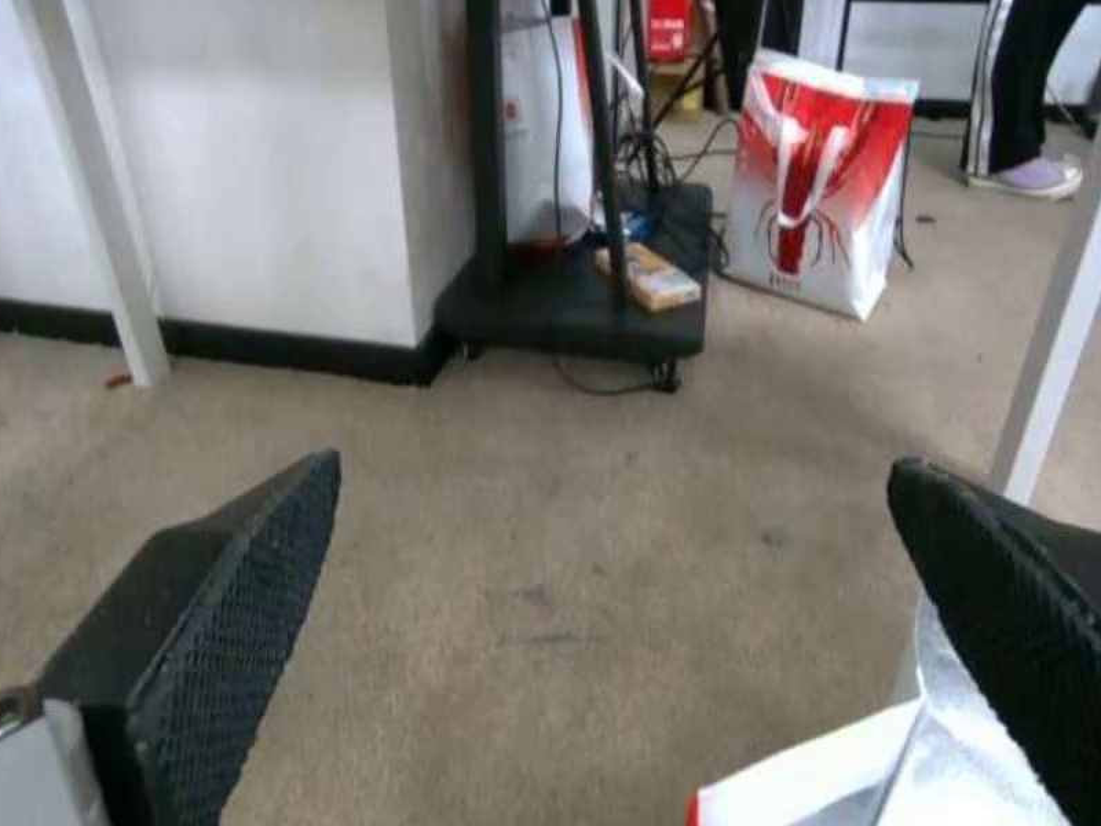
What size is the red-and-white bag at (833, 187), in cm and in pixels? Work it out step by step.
Physical span ≈ 28.4 cm
Edge pixels: (735, 172), (900, 198)
Span in pixels = √((900 − 735)² + (198 − 172)²) = 167 px
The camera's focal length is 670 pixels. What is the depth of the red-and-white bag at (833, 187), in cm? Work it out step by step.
Depth = focal length × physical span / span in pixels = 670 × 28.4 / 167 = 113.9 cm
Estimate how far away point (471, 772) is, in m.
0.56
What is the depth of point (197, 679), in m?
0.07
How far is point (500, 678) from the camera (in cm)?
62.9
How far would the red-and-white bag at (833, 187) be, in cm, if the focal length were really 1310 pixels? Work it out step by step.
Depth = focal length × physical span / span in pixels = 1310 × 28.4 / 167 = 222.8 cm
